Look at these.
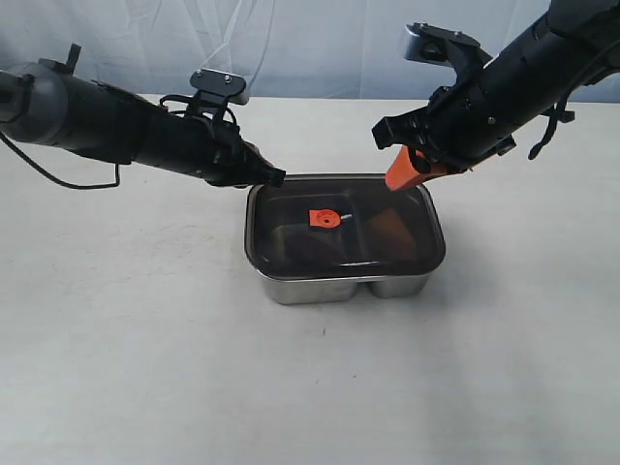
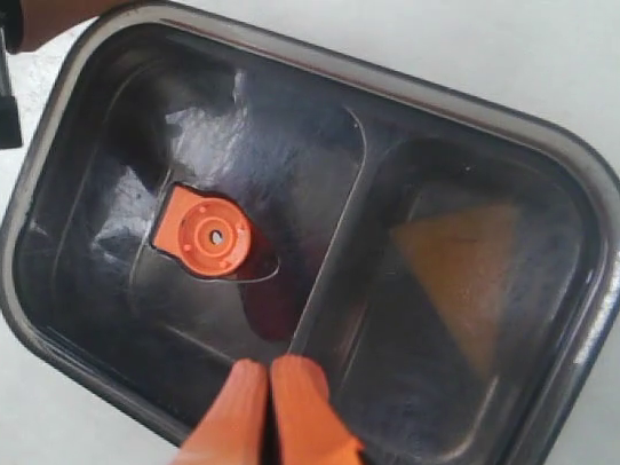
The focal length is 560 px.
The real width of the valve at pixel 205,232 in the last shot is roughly four centimetres.
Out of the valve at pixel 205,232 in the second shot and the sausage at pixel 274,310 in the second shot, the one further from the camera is the sausage.
